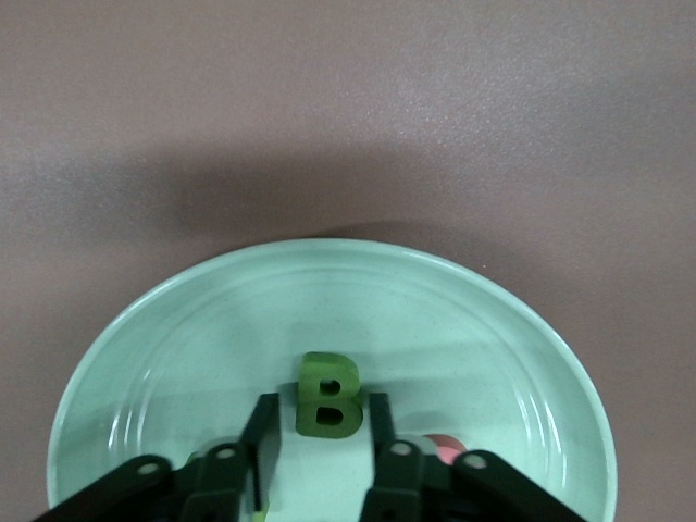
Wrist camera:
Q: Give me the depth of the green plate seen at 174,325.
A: 14.8 cm
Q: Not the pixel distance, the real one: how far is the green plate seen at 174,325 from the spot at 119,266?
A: 3.2 cm
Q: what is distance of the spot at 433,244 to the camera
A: 15.1 cm
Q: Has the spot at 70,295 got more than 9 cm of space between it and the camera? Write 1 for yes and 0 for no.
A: 1
